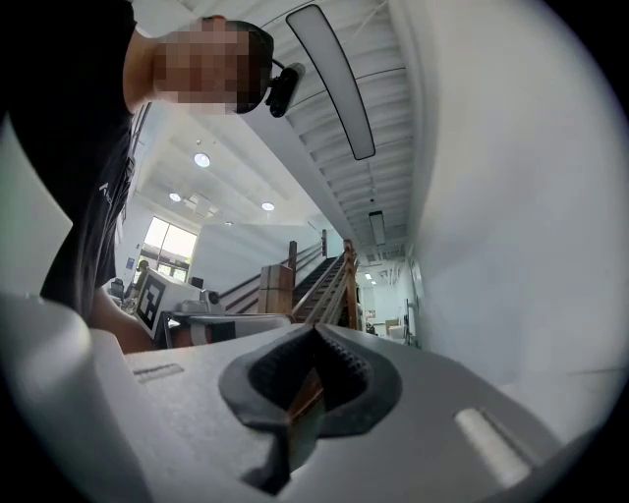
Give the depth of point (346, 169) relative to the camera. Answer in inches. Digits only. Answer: 71.2
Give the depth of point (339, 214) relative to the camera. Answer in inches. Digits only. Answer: 98.1
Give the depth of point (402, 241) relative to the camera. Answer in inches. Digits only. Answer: 134.0
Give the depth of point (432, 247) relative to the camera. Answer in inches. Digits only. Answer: 62.6
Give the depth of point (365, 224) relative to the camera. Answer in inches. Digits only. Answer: 123.2
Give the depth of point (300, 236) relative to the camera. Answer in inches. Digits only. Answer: 187.9
